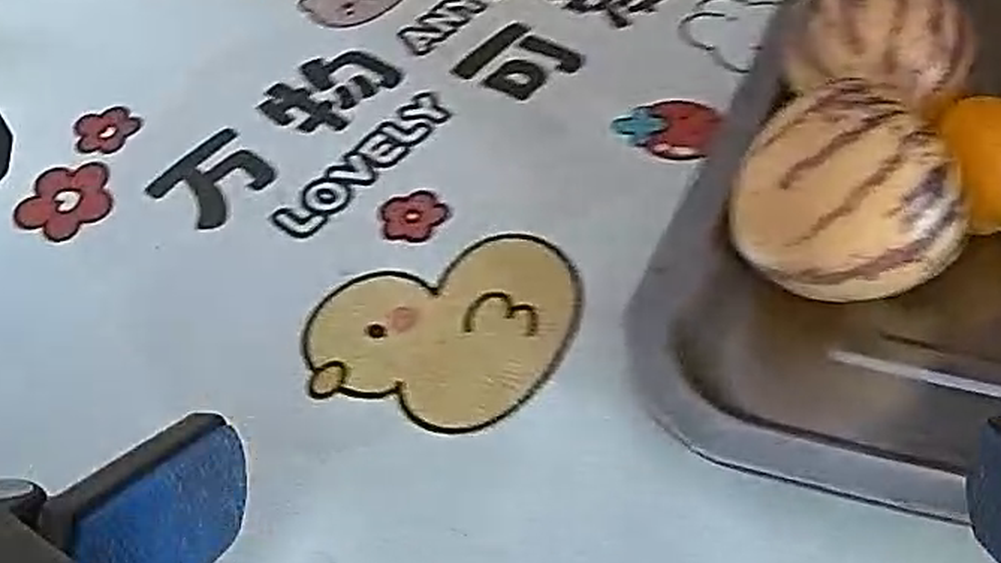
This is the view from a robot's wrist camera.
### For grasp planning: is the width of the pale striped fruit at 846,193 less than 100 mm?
Yep.

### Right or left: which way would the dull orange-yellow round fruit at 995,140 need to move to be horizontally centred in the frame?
Left.

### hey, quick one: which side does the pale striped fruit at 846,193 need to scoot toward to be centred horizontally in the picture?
Left.

